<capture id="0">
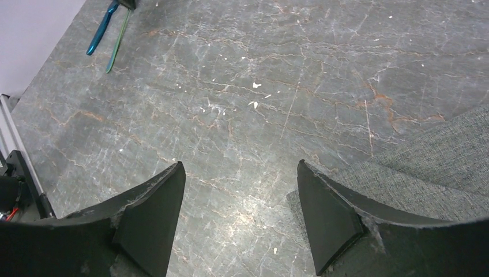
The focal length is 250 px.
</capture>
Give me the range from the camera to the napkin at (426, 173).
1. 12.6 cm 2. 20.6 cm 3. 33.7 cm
2
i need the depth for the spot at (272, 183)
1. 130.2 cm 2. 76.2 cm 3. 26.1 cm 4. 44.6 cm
3
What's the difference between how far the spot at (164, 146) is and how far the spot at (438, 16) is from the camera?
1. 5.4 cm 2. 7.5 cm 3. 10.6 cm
3
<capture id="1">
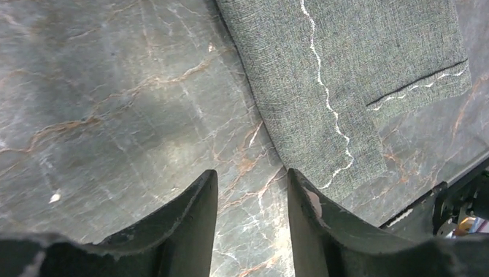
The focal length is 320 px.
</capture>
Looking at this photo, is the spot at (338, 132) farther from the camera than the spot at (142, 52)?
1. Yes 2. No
1
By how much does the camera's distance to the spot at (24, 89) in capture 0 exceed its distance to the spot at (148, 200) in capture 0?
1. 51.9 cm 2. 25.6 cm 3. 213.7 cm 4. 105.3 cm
1
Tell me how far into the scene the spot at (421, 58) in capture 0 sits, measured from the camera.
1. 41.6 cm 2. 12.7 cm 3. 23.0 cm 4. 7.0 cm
3
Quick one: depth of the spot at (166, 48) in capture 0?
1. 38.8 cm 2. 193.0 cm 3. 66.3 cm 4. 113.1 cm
1
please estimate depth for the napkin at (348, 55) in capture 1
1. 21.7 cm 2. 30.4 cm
1
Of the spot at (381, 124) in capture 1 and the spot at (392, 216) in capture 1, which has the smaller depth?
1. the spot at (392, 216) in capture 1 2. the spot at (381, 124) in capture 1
2
